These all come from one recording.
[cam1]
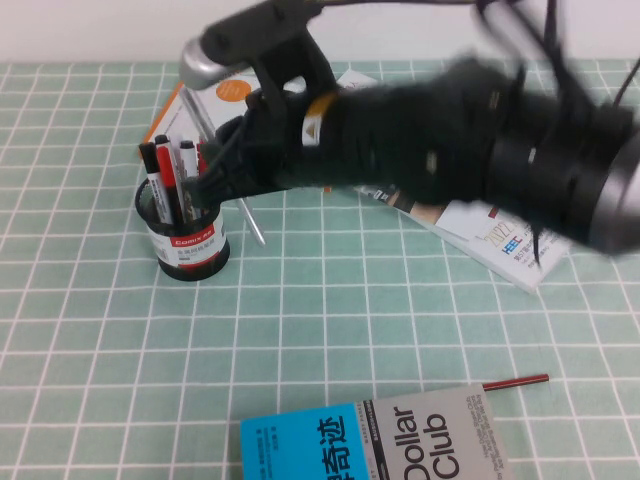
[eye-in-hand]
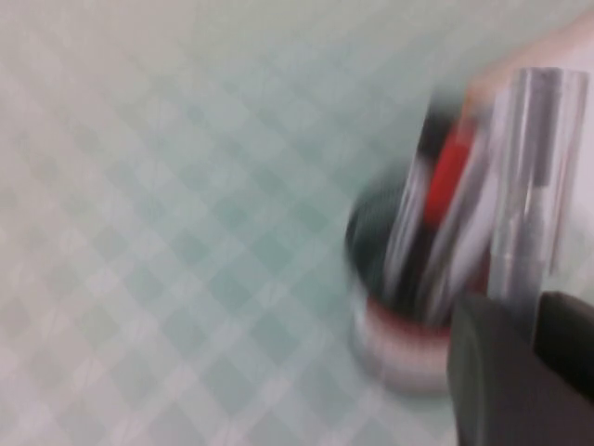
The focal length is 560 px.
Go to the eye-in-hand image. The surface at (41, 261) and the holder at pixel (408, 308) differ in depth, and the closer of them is the holder at pixel (408, 308).
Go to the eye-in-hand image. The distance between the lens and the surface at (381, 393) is 36 centimetres.
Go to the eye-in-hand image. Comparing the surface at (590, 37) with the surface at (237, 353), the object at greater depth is the surface at (590, 37).
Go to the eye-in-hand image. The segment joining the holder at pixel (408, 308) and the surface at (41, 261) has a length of 29 centimetres.
